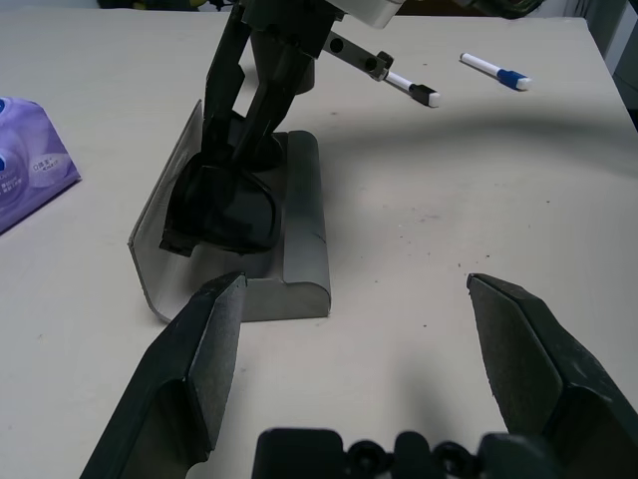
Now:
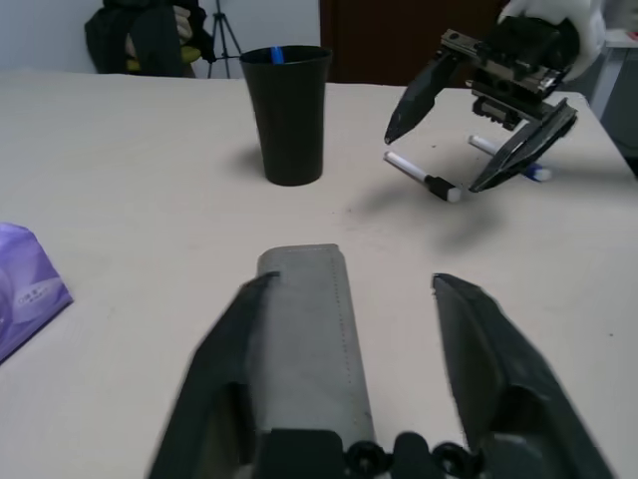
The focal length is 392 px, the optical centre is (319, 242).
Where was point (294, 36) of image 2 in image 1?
out of view
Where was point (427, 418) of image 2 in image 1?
[378, 256]
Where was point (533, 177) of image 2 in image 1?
[515, 86]
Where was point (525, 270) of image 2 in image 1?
[489, 158]
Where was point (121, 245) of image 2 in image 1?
[123, 141]
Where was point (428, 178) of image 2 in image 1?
[412, 86]
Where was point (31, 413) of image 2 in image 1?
[48, 252]
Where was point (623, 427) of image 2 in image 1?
[544, 262]
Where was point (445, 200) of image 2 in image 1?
[426, 105]
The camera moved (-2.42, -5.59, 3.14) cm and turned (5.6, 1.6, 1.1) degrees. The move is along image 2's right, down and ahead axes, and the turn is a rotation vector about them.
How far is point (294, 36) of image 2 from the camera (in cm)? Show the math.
Match in image 1: out of view, so can't triangulate
Depth ≈ 225.8 cm
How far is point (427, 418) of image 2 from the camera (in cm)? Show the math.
Match in image 1: (378, 256)
Lens distortion: small
With the camera's turn undone = (378, 256) rotated by (-5.6, -1.6, -1.1) degrees = (368, 293)
Parallax in y = 293 − 418 = -125 px
Pixels from centre = 293 − 242 = 51 px
Depth = (focal length × move down − pixels from centre × move ahead) ÷ parallax = (392 × (-5.59) − 51 × 3.14) ÷ (-125) = (-2191.28 − 160.14) ÷ (-125) = -2351.42 ÷ (-125) = 18.8 cm
